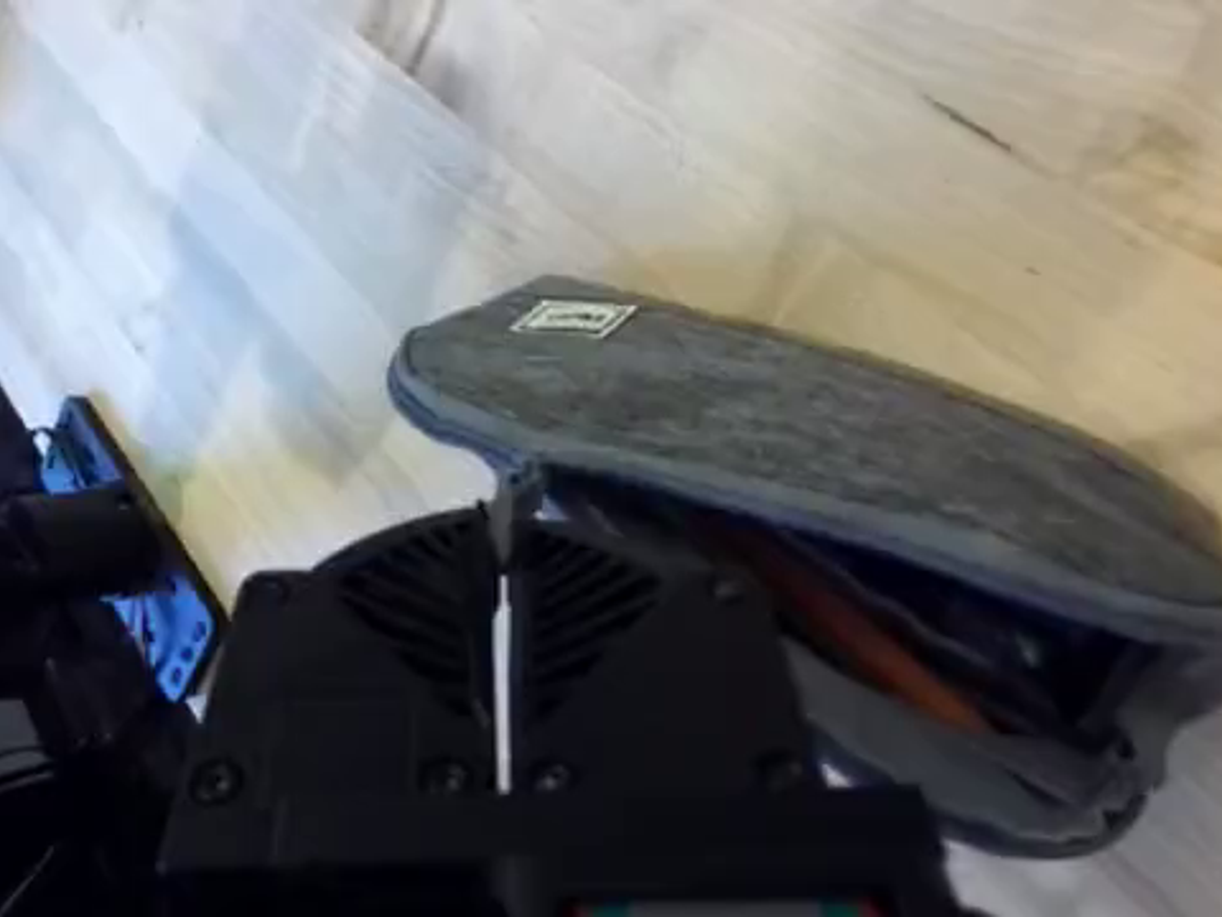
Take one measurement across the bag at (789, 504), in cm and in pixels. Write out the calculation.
Real size ≈ 22.4 cm
Edges: (453, 316), (1181, 725)
Size in the image = √((1181 - 453)² + (725 - 316)²) = 835 px
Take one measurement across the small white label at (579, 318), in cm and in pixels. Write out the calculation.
Real size ≈ 3.2 cm
Edges: (526, 315), (625, 321)
Size in the image = √((625 - 526)² + (321 - 315)²) = 99 px
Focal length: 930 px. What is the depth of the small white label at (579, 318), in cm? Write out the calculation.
Depth = focal length · real size / size in the image = 930 · 3.2 / 99 = 30.1 cm
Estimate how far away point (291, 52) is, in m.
0.449
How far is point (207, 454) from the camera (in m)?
0.510
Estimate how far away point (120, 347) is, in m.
0.562
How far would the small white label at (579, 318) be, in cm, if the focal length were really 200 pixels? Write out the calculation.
Depth = focal length · real size / size in the image = 200 · 3.2 / 99 = 6.5 cm
